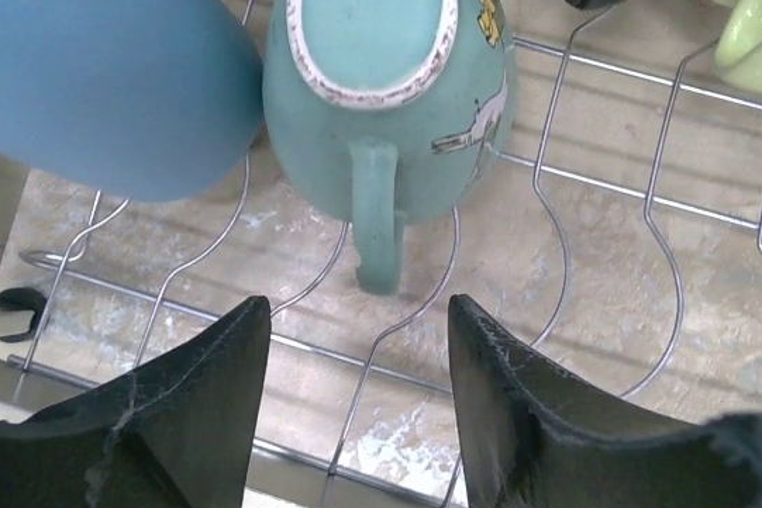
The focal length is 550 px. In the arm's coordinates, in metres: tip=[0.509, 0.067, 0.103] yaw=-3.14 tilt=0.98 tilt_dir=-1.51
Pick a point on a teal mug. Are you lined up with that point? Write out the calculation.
Teal mug: at (389, 76)
Where the gripper would land, going straight down: (382, 304)
Error right in the image ≈ 0.010 m
Error up in the image ≈ 0.053 m
Image right, in the arm's axes = (cos(yaw), sin(yaw)) = (cos(-3.14), sin(-3.14)) = (-1.000, -0.002)
Image up, in the arm's axes = (-sin(yaw), cos(yaw)) = (0.002, -1.000)
Move = error right * image right + error up * image up = 0.010 * (-1.000, -0.002) + 0.053 * (0.002, -1.000) = (-0.010, -0.053) m
Target = tip + move = (0.509, 0.067) + (-0.010, -0.053) = (0.499, 0.014) m
Distance to move = sqrt((-0.010)^2 + (-0.053)^2) = 0.054 m
Lined up (within 0.02 m)? 0.054 >= 0.02, so no
